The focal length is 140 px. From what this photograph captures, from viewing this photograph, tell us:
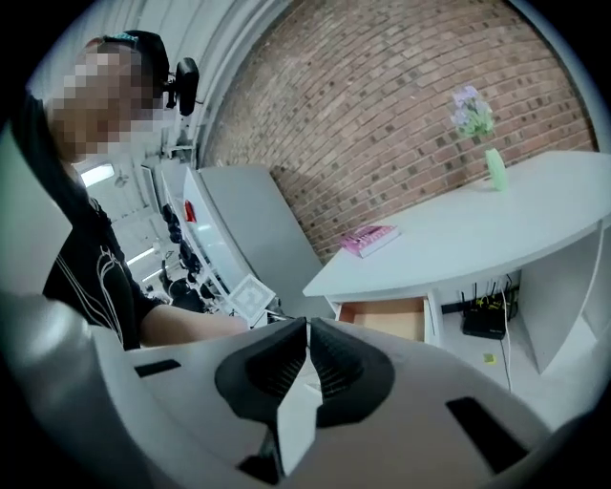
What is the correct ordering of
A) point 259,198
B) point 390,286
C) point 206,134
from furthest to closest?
point 206,134 > point 259,198 > point 390,286

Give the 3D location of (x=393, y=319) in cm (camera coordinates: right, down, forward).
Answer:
(30.3, 26.0, 42.5)

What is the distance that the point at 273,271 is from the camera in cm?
85.1

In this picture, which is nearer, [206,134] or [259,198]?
[259,198]

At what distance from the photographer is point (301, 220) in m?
1.185

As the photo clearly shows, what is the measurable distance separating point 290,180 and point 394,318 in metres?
1.088

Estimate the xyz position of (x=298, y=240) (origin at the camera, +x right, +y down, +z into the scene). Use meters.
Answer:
(-0.064, -0.036, 1.077)

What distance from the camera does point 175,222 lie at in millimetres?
1149

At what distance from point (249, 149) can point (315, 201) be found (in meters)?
0.841

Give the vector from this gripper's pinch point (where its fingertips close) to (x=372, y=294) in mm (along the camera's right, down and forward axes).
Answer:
(197, 90, 275)

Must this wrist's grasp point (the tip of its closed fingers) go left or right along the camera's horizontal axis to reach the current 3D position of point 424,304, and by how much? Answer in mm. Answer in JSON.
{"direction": "right", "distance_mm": 320}

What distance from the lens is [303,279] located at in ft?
3.265

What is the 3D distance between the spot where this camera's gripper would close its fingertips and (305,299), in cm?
91.4

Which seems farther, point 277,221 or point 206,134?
point 206,134

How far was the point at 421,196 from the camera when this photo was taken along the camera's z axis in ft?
2.087

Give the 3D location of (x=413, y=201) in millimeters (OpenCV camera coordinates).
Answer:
(593, -238, 673)

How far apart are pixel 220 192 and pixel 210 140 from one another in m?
1.476

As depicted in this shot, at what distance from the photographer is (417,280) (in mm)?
236

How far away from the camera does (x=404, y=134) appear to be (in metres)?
0.548

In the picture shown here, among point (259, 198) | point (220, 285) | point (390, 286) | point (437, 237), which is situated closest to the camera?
point (390, 286)

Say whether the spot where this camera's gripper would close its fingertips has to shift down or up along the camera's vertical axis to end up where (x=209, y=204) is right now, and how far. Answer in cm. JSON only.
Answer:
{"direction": "up", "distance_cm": 26.9}

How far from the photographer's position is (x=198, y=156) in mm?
1701

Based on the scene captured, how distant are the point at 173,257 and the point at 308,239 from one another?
483.8cm

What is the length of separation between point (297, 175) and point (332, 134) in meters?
0.386

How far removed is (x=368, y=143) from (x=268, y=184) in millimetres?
734

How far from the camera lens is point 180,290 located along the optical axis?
52.25 inches

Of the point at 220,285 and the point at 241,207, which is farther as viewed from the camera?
the point at 220,285
